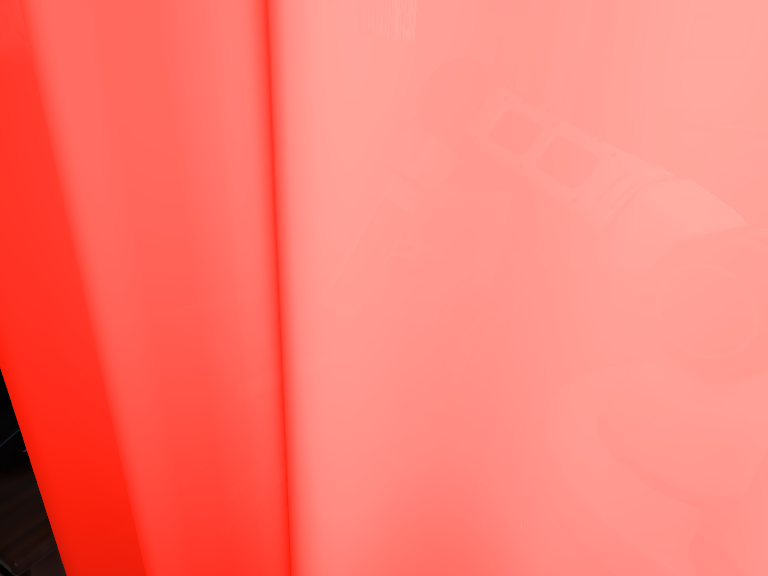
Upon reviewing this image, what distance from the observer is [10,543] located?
1.974ft

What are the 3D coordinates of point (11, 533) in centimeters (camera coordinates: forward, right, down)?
(61.4, -45.6, 30.0)

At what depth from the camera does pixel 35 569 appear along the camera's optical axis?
2.048 feet

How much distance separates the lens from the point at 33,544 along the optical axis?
1.974 feet

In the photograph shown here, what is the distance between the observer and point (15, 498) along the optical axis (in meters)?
0.66

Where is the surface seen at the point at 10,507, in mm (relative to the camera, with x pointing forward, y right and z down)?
(648, -482, 284)

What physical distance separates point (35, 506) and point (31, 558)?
0.08 m

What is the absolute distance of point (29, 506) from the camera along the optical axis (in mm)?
651

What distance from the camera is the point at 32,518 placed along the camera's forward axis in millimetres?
634

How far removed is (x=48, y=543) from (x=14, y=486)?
4.82 inches

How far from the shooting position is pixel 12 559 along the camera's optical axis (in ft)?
1.92

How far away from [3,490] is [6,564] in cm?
12.3

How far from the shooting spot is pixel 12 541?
60.4cm

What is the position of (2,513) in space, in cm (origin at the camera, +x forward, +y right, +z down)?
(63.9, -48.6, 28.7)

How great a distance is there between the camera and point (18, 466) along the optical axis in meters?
0.71
